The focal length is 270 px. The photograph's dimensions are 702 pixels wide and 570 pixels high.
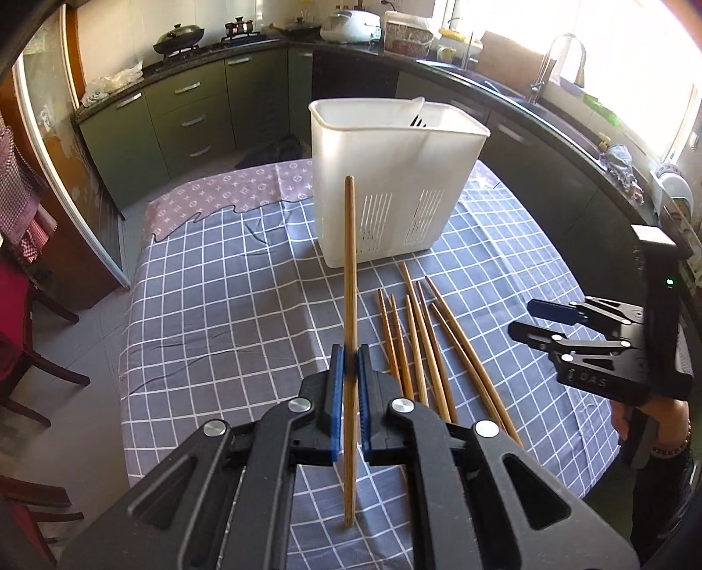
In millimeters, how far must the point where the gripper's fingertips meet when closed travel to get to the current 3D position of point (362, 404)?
46

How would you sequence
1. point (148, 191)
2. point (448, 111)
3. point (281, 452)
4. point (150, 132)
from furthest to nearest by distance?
1. point (148, 191)
2. point (150, 132)
3. point (448, 111)
4. point (281, 452)

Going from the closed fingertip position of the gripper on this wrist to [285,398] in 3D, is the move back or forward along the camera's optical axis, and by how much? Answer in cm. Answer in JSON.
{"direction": "forward", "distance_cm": 7.7}

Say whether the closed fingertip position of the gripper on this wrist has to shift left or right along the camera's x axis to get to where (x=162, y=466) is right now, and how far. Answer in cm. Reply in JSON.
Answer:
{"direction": "left", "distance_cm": 4.8}

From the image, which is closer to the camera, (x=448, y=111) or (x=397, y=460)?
(x=397, y=460)

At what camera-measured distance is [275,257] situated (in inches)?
11.19

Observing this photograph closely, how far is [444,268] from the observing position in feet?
0.972

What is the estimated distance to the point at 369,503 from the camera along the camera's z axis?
6.42 inches

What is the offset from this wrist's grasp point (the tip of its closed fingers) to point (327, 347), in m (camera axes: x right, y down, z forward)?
(-0.018, 0.018, 0.105)

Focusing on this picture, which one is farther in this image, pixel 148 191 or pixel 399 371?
pixel 148 191

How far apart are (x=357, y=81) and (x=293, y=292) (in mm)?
1159

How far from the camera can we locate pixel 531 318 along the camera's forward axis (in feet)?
0.870

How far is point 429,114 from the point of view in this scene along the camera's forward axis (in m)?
0.208

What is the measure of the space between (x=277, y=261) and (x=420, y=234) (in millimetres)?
154

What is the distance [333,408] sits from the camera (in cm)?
8.0

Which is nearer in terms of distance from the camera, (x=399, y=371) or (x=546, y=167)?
(x=399, y=371)

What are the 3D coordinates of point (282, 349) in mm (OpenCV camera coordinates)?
(-59, 55, 231)

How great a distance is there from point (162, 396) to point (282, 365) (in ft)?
0.407

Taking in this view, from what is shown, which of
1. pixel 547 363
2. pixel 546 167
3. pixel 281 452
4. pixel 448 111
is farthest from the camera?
pixel 546 167

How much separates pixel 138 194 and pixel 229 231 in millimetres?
1555

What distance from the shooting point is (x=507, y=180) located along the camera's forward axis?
0.717 m

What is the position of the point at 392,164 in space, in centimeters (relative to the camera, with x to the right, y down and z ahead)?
(3.2, -9.0, 18.2)

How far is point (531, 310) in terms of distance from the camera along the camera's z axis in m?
0.222

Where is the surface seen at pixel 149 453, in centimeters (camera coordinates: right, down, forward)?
(-18.0, 15.0, 15.9)

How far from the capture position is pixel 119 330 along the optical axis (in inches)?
34.91

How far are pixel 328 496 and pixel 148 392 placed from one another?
18.7cm

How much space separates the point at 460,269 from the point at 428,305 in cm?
6.9
